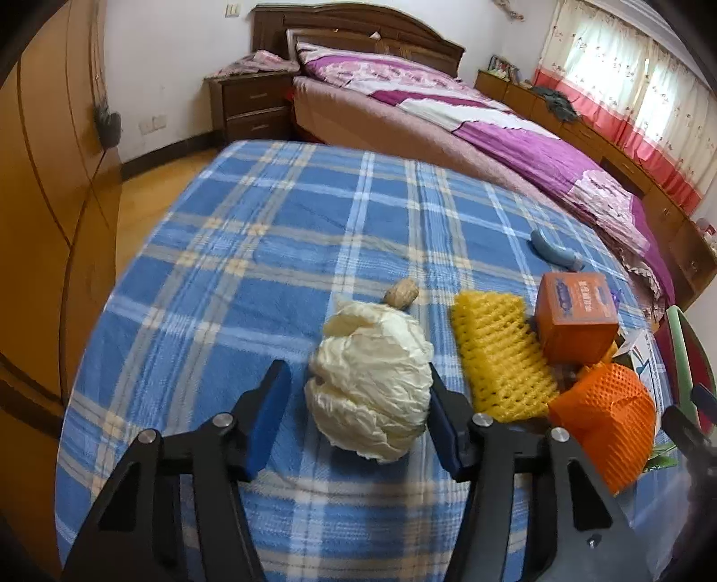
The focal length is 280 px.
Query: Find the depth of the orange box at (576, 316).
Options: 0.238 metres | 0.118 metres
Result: 0.118 metres
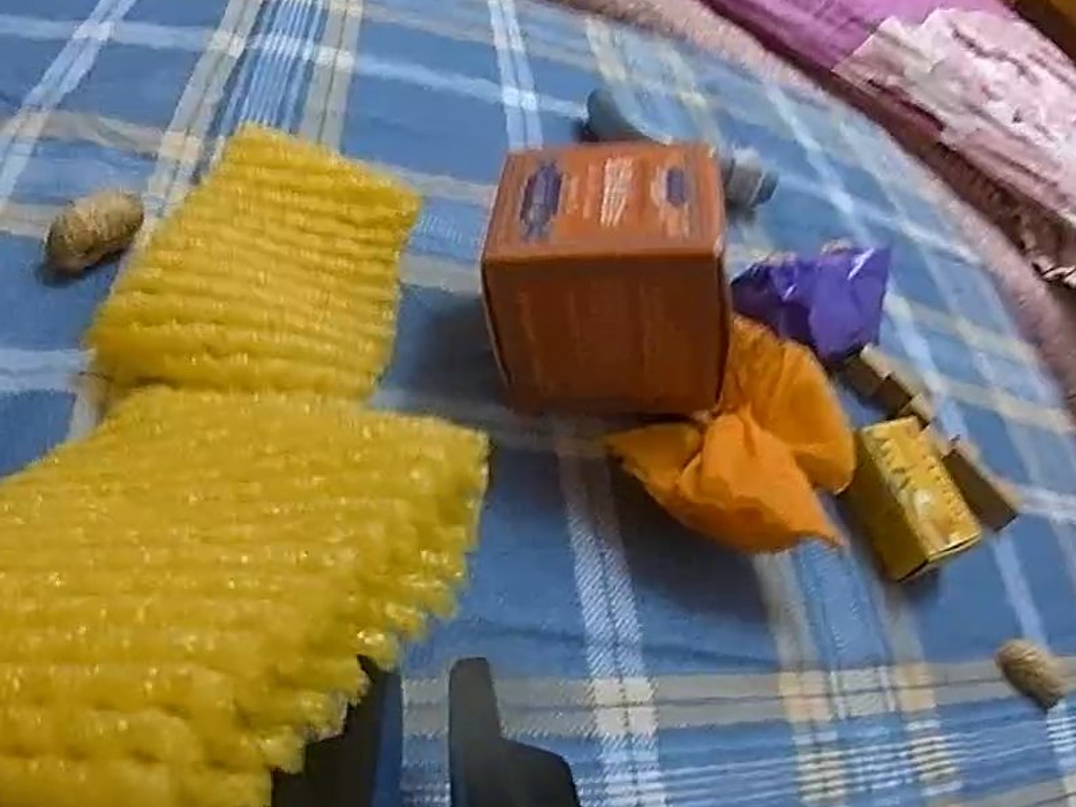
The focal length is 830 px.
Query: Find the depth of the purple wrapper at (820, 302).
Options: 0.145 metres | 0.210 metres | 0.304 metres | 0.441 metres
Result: 0.210 metres
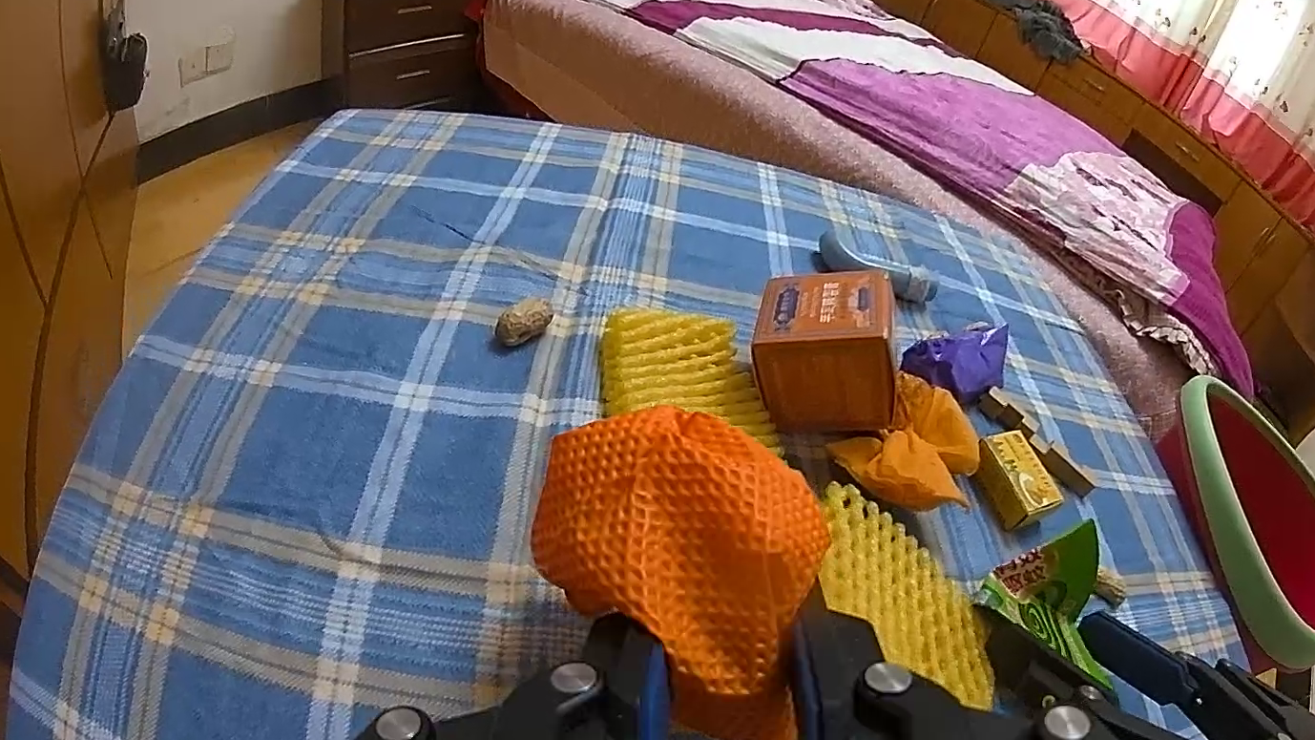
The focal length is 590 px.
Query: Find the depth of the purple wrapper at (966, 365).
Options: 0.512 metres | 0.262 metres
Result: 0.262 metres
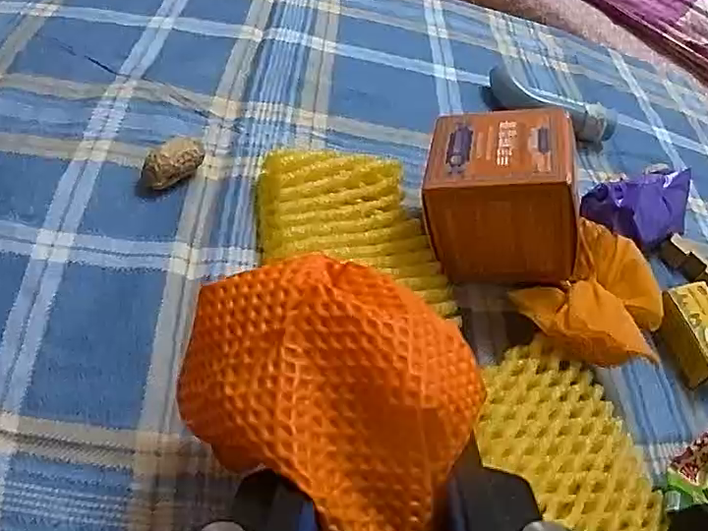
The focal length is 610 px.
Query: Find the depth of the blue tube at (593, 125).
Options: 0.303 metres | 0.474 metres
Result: 0.303 metres
